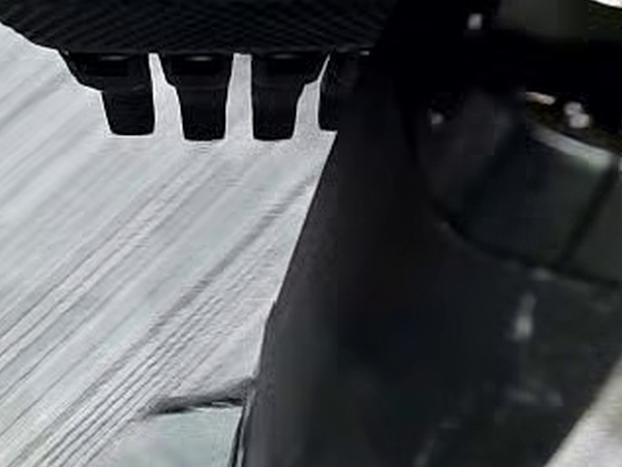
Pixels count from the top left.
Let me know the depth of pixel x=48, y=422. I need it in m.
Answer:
about 0.609m
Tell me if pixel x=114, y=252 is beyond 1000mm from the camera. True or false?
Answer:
false
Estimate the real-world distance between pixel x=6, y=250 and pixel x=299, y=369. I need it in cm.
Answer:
about 67.8cm
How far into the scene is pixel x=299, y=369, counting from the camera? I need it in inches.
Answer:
about 2.6in
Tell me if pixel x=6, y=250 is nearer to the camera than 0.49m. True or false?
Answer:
false
